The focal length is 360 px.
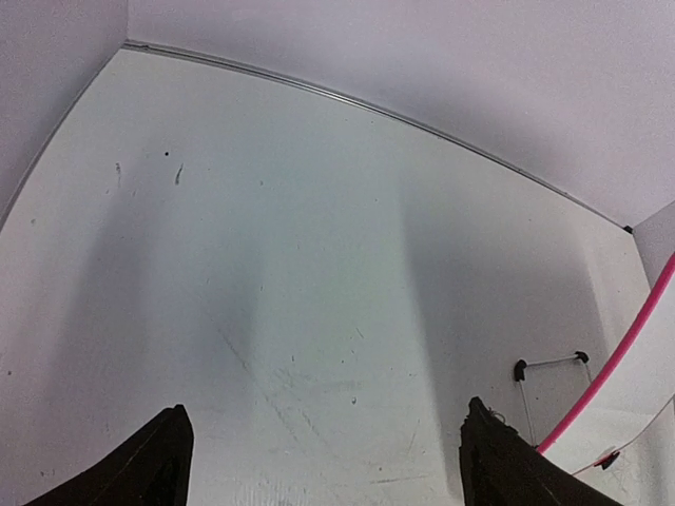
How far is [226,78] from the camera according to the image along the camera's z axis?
0.411 m

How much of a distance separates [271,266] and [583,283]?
0.500 metres

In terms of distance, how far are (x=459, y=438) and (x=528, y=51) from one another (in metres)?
0.487

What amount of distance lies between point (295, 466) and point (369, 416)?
76mm

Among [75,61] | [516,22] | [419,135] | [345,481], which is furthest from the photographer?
[419,135]

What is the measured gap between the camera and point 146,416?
220 millimetres

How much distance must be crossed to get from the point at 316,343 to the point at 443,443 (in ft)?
0.505

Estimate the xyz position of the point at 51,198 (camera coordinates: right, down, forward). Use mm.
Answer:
(-258, -45, 264)

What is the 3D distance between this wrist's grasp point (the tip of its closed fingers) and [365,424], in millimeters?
208

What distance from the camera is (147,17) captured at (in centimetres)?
39.2

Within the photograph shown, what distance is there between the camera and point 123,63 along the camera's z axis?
369 mm

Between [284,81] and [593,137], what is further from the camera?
[593,137]

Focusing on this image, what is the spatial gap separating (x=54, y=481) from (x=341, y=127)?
1.544 ft

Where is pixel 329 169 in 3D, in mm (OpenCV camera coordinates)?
(1, -86, 394)

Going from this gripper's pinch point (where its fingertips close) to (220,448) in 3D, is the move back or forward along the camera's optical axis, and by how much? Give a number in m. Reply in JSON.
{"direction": "forward", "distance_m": 0.135}

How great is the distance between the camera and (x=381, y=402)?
0.948ft

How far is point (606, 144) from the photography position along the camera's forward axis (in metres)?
0.501

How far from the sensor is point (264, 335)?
11.14 inches

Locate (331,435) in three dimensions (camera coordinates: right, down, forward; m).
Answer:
(0.003, 0.152, 0.262)

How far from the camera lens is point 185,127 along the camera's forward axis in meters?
0.354

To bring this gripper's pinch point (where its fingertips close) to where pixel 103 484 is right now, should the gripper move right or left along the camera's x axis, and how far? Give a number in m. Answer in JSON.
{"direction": "left", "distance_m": 0.046}

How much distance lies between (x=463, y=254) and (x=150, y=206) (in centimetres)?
34.3

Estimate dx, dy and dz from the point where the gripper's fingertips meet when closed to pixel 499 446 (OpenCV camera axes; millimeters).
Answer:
(42, -2, -21)

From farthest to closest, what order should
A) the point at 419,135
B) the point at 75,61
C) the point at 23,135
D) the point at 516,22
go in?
1. the point at 419,135
2. the point at 516,22
3. the point at 75,61
4. the point at 23,135

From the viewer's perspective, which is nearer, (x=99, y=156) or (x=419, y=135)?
(x=99, y=156)

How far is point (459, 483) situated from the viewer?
0.272 m

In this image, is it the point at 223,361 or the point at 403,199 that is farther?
the point at 403,199
